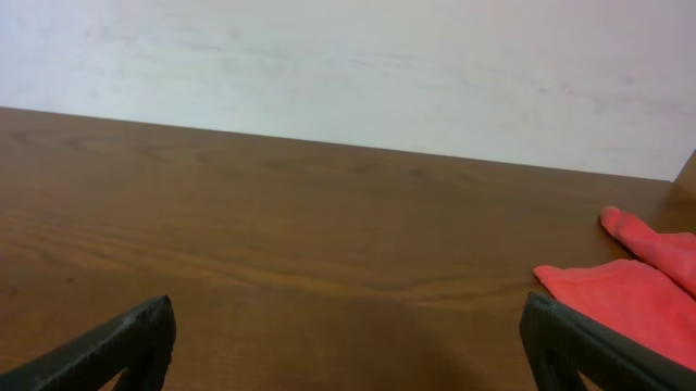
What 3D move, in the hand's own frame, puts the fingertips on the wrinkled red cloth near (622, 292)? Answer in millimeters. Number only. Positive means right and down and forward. (+283, +169, +214)
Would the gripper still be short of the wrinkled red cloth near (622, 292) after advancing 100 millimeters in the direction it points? Yes
